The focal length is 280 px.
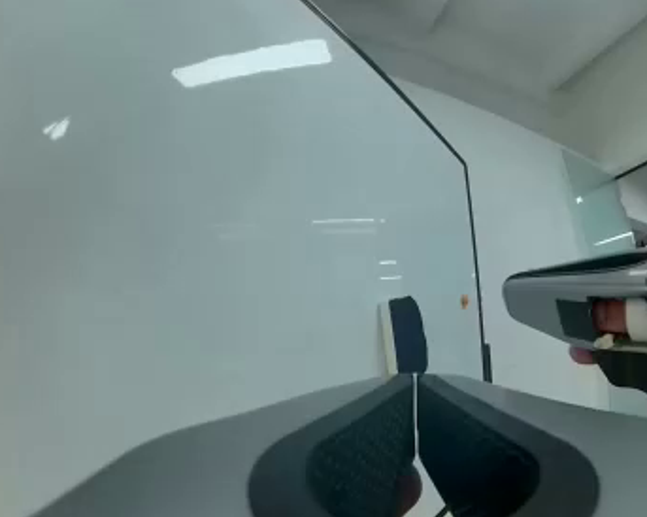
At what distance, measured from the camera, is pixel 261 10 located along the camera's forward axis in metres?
0.335

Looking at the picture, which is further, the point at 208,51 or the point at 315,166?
the point at 315,166

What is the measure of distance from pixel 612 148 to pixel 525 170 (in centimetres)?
156.4

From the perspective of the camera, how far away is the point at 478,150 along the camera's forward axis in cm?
143.2

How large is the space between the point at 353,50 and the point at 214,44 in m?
0.315

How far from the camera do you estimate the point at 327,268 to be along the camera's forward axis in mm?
367

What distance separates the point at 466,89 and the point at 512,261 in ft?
4.651

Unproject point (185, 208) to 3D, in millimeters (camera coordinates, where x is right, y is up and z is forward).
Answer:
(-125, 42, 262)

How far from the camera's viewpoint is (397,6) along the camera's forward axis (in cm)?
154.5

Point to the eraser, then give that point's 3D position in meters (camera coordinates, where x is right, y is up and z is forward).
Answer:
(408, 336), at (0.120, -0.119, 0.405)

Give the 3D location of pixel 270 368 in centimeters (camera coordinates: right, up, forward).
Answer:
(-5.6, -11.0, 29.3)

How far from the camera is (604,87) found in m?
1.612

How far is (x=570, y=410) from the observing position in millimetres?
55

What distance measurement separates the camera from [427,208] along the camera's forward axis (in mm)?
588

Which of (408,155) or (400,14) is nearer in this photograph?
(408,155)

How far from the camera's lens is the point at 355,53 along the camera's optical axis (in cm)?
48.7

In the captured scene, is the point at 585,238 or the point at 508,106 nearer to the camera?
the point at 585,238

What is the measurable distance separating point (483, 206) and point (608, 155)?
208.4cm
